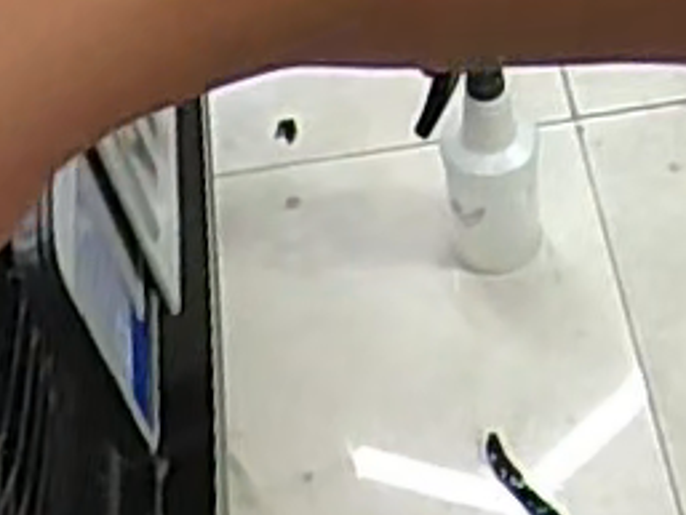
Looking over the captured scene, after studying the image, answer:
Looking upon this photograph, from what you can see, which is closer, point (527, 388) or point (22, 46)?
point (22, 46)

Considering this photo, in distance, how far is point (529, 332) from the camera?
135.3 centimetres

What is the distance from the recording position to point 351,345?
1.34 metres

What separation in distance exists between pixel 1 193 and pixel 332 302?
110.0cm

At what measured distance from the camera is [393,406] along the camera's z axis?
4.300ft

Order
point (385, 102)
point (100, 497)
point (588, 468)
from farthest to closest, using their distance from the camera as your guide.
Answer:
point (385, 102)
point (588, 468)
point (100, 497)

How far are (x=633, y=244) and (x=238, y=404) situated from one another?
387 mm

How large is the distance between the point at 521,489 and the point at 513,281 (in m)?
0.21

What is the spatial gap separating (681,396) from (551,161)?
26.1 centimetres

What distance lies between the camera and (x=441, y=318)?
4.463ft

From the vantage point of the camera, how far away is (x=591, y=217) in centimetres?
137.9

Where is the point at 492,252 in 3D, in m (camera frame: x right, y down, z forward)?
(0.135, -0.005, 1.357)

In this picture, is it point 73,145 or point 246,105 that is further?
point 246,105

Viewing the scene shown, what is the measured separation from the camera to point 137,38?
0.825 feet

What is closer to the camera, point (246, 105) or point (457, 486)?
point (457, 486)

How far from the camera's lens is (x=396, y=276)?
1457 millimetres

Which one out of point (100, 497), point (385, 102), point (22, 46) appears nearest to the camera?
point (22, 46)

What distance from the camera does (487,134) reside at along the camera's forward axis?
1255 millimetres

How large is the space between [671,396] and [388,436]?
25.0 cm

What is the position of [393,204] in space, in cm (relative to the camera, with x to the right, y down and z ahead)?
(4.9, -5.2, 145.9)

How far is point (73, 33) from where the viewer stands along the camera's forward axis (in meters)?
0.25

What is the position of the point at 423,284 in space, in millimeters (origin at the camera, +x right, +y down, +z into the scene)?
(77, 26, 1450)

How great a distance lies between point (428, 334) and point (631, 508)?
0.24 metres
